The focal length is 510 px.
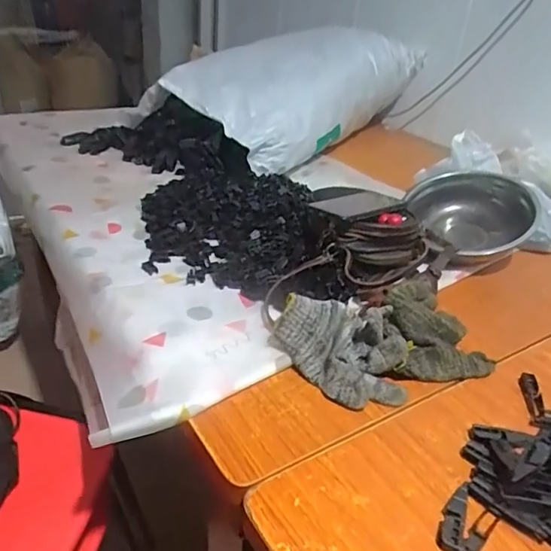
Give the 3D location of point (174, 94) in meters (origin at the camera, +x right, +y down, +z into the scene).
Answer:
(-0.212, -0.378, 1.076)

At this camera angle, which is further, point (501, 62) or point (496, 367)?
point (501, 62)

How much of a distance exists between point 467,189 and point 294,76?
0.434 metres

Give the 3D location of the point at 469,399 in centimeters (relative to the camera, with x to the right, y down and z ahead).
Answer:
(20.8, 13.3, 55.2)

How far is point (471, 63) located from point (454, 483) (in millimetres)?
1110

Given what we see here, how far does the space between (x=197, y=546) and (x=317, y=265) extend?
0.525 meters

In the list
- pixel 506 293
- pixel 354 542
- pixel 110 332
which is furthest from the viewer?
pixel 506 293

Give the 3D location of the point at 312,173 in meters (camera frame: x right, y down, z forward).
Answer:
(0.078, -0.218, 1.100)

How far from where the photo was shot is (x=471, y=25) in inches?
47.51

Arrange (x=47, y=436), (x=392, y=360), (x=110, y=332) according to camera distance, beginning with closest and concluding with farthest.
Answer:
(x=392, y=360), (x=110, y=332), (x=47, y=436)

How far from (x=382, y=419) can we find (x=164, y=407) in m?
0.216

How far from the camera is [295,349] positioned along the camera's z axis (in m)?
0.566

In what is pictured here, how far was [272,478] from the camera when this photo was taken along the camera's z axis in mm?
448

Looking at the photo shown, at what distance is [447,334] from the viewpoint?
23.74 inches

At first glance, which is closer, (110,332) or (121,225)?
(110,332)

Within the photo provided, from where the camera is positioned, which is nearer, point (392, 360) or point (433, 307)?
point (392, 360)

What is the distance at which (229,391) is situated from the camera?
1.729ft

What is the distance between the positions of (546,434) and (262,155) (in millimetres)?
688

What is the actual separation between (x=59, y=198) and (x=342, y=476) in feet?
2.178

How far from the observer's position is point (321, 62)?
3.787 feet

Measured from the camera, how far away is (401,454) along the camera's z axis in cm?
48.1

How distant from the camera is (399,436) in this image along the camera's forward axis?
49.9 cm

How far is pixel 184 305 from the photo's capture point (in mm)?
641
